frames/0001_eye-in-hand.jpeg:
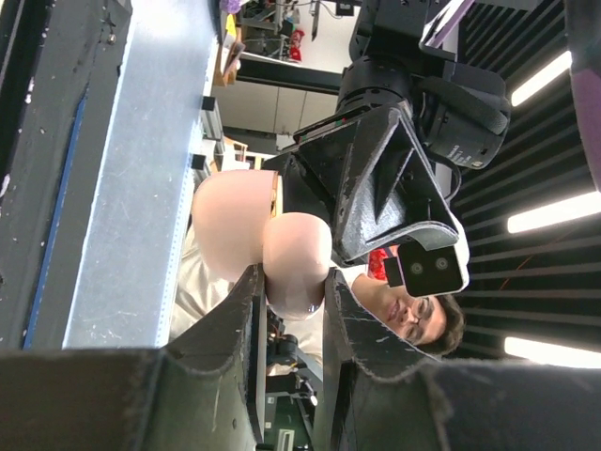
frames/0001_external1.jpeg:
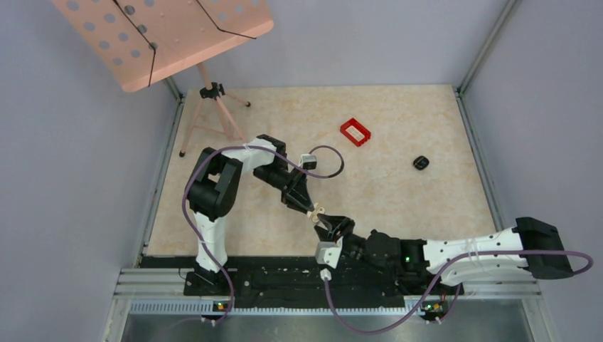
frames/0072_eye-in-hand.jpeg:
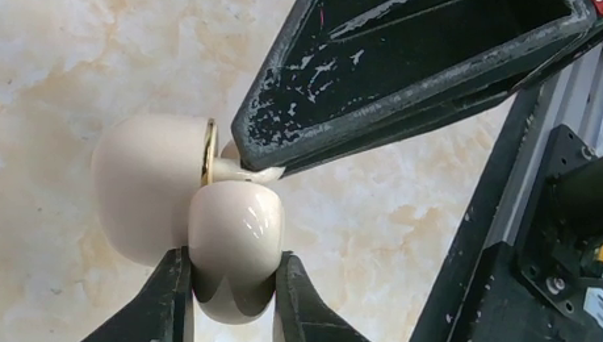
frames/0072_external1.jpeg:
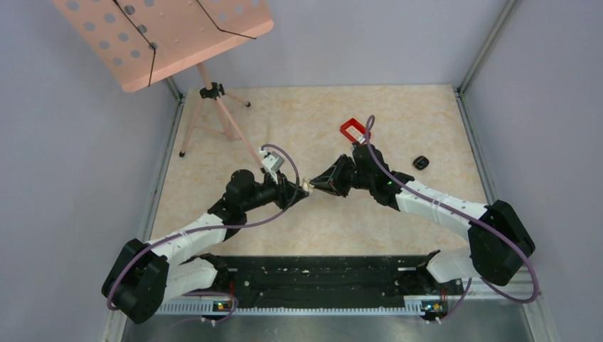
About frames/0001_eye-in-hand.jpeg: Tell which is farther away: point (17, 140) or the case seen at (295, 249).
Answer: point (17, 140)
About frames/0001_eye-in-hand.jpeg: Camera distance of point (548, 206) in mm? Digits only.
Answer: 2893
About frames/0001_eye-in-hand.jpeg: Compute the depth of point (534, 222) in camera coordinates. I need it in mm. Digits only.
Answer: 2997
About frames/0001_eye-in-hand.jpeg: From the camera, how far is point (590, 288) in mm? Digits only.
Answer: 2578
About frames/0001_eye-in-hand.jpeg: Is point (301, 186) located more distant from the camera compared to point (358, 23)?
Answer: nope
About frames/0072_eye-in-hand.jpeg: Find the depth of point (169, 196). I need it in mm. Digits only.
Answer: 134
